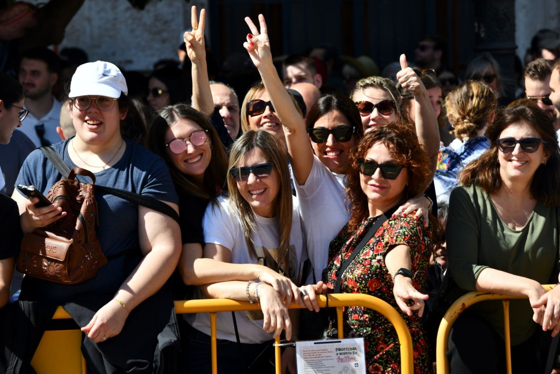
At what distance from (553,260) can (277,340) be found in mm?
1375

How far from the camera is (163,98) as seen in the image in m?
13.1

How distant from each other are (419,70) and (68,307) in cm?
453

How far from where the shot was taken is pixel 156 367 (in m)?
6.69

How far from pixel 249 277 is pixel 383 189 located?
0.79m

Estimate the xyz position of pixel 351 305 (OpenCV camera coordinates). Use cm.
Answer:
(31, 52, 683)

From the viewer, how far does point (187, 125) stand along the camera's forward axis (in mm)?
7853

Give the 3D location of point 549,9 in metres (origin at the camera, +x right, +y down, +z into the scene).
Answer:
(3.66, -2.40, 21.27)

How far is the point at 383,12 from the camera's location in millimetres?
21132

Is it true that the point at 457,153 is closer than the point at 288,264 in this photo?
No

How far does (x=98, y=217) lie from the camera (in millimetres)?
6941

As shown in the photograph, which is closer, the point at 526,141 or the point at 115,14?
the point at 526,141

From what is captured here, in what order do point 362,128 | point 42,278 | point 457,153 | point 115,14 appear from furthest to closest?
point 115,14, point 457,153, point 362,128, point 42,278

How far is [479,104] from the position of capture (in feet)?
33.6

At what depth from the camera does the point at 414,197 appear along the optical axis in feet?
24.1

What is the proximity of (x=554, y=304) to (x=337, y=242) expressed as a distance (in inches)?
47.9

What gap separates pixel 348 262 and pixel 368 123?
1957 millimetres

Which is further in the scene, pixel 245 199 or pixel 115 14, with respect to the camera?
pixel 115 14

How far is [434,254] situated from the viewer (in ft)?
26.6

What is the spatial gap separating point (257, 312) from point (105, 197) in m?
0.86

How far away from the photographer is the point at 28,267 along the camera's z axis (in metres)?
6.78

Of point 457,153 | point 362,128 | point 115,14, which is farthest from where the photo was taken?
point 115,14

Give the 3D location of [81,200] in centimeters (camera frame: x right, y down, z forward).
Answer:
(-86, 6, 681)
